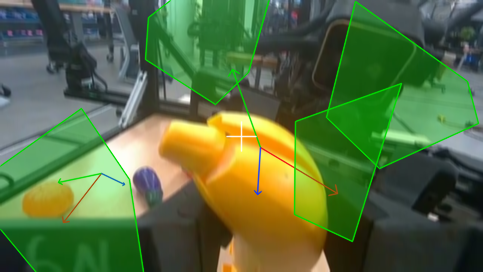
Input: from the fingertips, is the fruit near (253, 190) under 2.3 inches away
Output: yes
